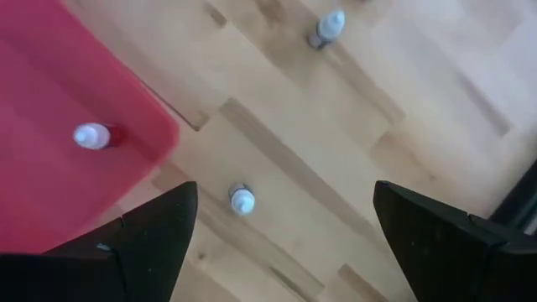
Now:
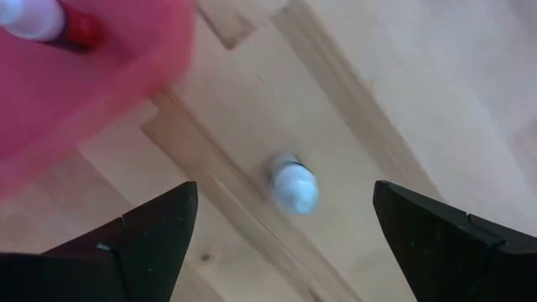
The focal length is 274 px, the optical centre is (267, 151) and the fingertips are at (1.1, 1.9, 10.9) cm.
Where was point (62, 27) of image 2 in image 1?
[109, 140]
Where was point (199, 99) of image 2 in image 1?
[184, 161]
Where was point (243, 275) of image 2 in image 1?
[227, 264]
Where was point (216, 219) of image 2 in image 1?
[205, 231]
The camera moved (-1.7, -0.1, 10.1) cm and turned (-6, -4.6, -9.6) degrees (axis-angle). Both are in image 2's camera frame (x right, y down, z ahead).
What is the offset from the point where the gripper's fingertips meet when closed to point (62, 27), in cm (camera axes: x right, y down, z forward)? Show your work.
Same point in image 1: (109, 140)
Lens distortion: small
With the camera's turn undone = (109, 140) rotated by (6, 4.6, 9.6) degrees = (141, 88)
Parallax in x = 141 - 62 = 79 px
Pixels from centre = 141 - 267 = -126 px
Depth = (focal length × move right - pixels from centre × move ahead) / parallax = (274 × (-1.7) - (-126) × 10.1) / 79 = (-465.8 - (-1272.6)) / 79 = 806.8 / 79 = 10.2 cm
Right of the camera ≈ -7.8 cm
Down from the camera ≈ -4.7 cm
Offset = (right, down, depth) - fingertips = (-7.8, -4.7, 10.2) - (1.1, 1.9, 10.9) = (-8.9, -6.6, -0.7) cm
Would closing now pinch that exact spot? no
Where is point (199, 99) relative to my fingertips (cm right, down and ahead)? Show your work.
Same point in image 1: (184, 161)
Lens distortion: small
With the camera's turn undone = (184, 161) rotated by (6, 4.6, 9.6) degrees = (209, 121)
Parallax in y = 121 - 99 = 22 px
Pixels from centre = 121 - 151 = -30 px
Depth = (focal length × move down - pixels from centre × move ahead) / parallax = (274 × (-0.1) - (-30) × 10.1) / 22 = (-27.4 - (-303)) / 22 = 275.6 / 22 = 12.5 cm
Right of the camera = (x - centre x) × depth / focal length = (199 - 267) × 12.5 / 274 = -3.1 cm
Down from the camera = (y - centre y) × depth / focal length = (99 - 151) × 12.5 / 274 = -2.4 cm
Offset = (right, down, depth) - fingertips = (-3.1, -2.4, 12.5) - (1.1, 1.9, 10.9) = (-4.2, -4.3, 1.6) cm
Would closing now pinch that exact spot? no
